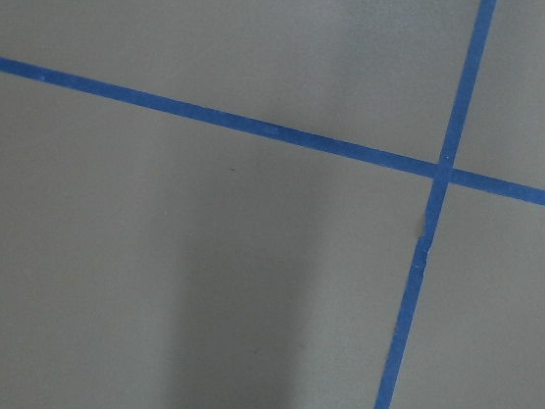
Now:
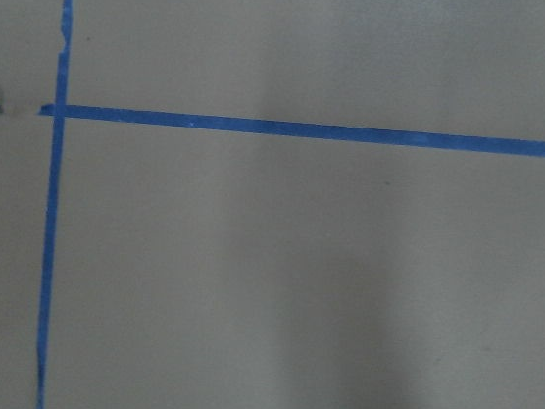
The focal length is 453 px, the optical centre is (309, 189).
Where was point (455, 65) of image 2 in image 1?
[314, 63]
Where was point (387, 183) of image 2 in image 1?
[233, 169]
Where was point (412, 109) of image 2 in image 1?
[267, 99]
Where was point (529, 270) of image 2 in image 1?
[354, 273]
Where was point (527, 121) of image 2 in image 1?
[372, 129]
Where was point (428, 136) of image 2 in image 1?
[279, 129]
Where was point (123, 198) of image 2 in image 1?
out of view
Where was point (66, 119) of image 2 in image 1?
out of view
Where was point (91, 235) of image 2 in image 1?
out of view
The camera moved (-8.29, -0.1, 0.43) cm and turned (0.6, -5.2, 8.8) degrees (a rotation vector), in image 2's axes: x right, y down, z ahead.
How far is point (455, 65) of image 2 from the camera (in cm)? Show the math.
Same point in image 1: (314, 63)
Lens distortion: small
Corrected for the turn = (314, 63) rotated by (-0.6, 5.2, -8.8) degrees = (336, 65)
Parallax in x = 336 - 455 = -119 px
Pixels from centre = 336 - 309 = 27 px
Depth = (focal length · move right - pixels from centre · move ahead) / parallax = (453 · (-8.29) - 27 · 0.43) / (-119) = (-3755.37 - 11.61) / (-119) = -3766.98 / (-119) = 31.7 cm
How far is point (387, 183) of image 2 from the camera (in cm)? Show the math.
Same point in image 1: (233, 169)
Lens distortion: small
Corrected for the turn = (233, 169) rotated by (-0.6, 5.2, -8.8) degrees = (273, 183)
Parallax in x = 273 - 387 = -114 px
Pixels from centre = 273 - 309 = -36 px
Depth = (focal length · move right - pixels from centre · move ahead) / parallax = (453 · (-8.29) - (-36) · 0.43) / (-114) = (-3755.37 - (-15.48)) / (-114) = -3739.89 / (-114) = 32.8 cm
